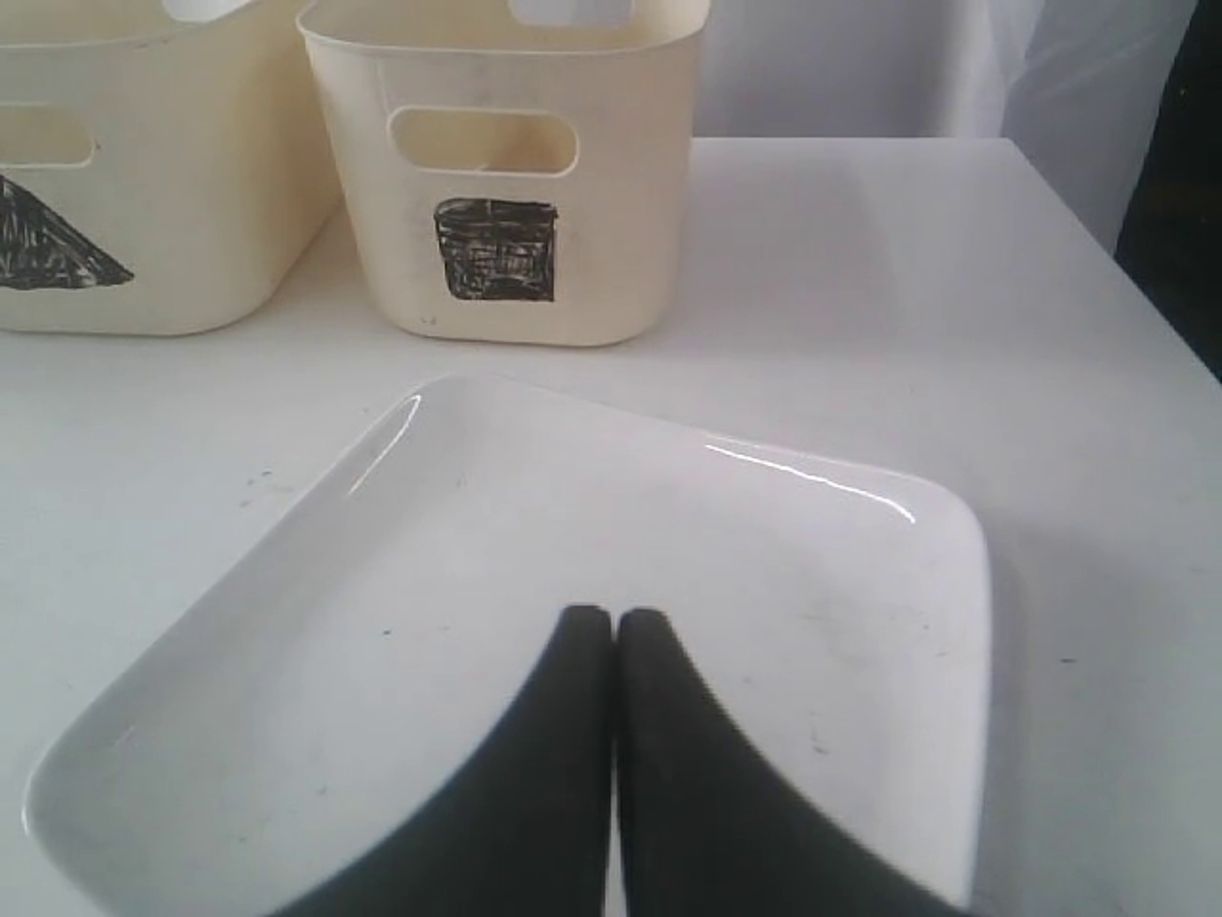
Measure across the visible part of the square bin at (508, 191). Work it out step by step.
Physical size ≈ 15.4 cm
Opposite edges: (340, 172), (686, 172)
Apparent size = 686 − 340 = 346 px
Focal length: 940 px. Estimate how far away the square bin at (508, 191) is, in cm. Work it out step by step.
Depth = focal length × physical size / apparent size = 940 × 15.4 / 346 = 41.8 cm
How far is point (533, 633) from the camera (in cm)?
32.4
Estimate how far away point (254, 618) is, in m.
0.327
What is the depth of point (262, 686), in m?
0.307
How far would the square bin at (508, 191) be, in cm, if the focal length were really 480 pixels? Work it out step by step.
Depth = focal length × physical size / apparent size = 480 × 15.4 / 346 = 21.4 cm
